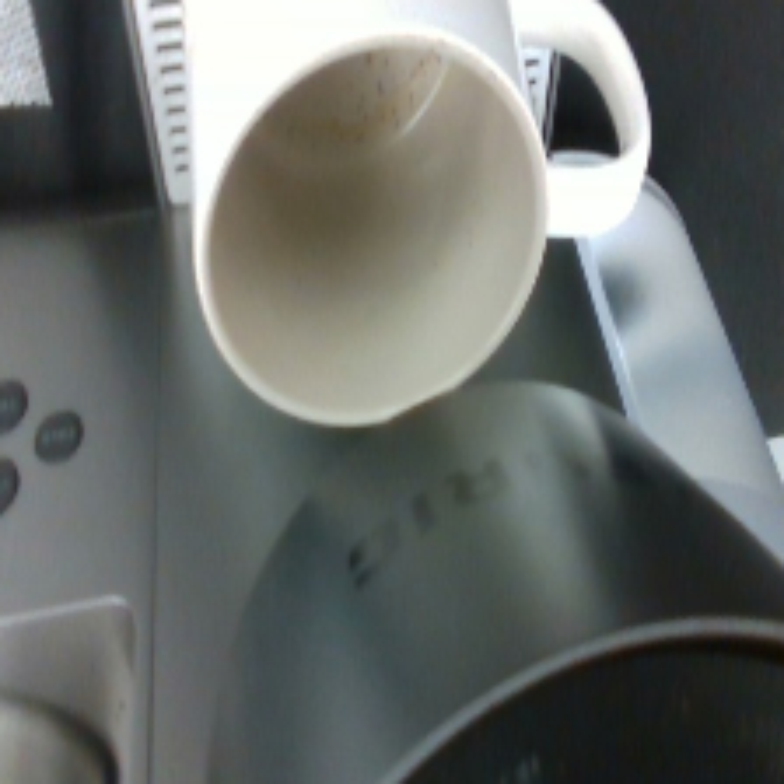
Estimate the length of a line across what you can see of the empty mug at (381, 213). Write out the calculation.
Real size ≈ 12.0 cm
Edges: (194, 213), (628, 213)
Size in pixels = 628 - 194 = 434 px
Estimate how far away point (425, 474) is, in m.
0.13
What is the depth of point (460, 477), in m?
0.12
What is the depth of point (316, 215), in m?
0.30
